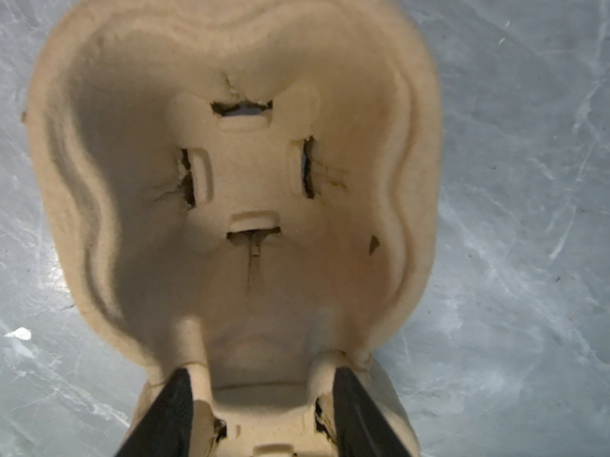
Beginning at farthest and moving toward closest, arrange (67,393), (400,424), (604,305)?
(604,305), (67,393), (400,424)

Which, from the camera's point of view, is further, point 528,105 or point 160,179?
point 528,105

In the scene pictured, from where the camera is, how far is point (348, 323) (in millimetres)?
107

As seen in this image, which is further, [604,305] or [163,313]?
[604,305]

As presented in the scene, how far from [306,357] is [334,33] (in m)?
0.09

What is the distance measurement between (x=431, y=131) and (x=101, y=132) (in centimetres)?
8.8

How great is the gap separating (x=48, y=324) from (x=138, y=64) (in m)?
0.15

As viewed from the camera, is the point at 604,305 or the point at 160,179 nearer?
the point at 160,179

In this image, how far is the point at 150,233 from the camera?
0.10 metres

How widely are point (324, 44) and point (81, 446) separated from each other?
23.5 centimetres

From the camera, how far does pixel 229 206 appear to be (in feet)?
0.40

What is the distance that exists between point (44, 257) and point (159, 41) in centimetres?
13.1

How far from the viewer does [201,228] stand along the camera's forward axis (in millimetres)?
123

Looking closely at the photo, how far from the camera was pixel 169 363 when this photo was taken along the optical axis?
0.324 ft

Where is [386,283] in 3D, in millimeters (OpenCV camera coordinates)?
(23, 15, 101)

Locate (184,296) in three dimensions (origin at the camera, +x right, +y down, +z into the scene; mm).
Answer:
(-42, 21, 108)

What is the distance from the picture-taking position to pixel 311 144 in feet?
0.40

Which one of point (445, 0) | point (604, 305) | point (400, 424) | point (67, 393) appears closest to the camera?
point (400, 424)

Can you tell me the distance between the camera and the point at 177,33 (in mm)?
72

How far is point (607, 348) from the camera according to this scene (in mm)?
206

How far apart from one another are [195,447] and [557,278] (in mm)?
188

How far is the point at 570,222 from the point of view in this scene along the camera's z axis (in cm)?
17.9

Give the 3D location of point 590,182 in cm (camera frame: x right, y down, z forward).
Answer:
(13.5, -2.2, 17.4)
